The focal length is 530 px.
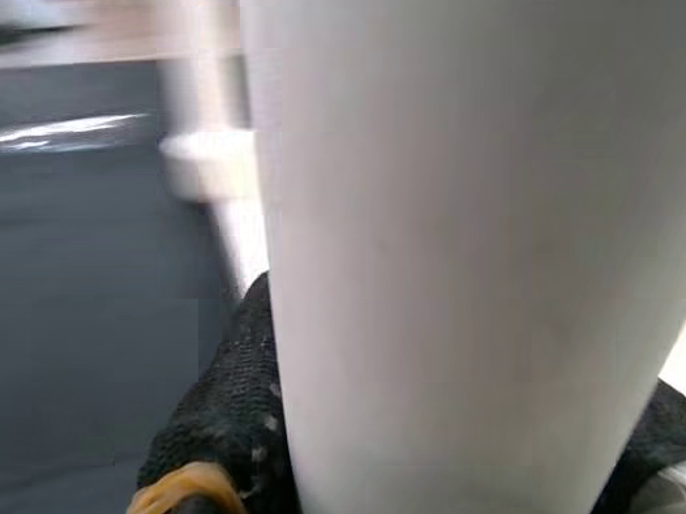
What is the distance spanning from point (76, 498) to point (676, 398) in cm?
21.2

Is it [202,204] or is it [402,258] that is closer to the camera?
[402,258]

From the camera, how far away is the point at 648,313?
53mm

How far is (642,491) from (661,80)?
0.140ft

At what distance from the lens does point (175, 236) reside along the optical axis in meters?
0.343

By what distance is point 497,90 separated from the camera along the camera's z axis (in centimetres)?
4.5

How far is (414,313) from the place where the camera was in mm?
53

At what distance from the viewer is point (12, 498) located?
201 millimetres

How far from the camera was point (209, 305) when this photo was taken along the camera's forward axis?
0.950 feet

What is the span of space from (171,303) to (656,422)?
266 mm

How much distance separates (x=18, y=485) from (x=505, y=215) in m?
0.230

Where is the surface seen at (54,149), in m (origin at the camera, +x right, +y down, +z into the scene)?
(-0.236, -0.088, 0.444)

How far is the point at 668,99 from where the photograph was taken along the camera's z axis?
1.72 inches

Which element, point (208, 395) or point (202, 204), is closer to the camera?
point (208, 395)

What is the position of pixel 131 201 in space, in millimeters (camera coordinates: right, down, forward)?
(-149, -39, 379)

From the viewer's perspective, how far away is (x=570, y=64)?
0.142ft

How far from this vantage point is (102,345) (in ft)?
0.873

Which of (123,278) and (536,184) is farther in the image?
(123,278)

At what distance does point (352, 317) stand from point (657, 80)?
3.6 centimetres

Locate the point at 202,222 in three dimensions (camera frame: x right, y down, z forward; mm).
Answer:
(-93, -23, 357)
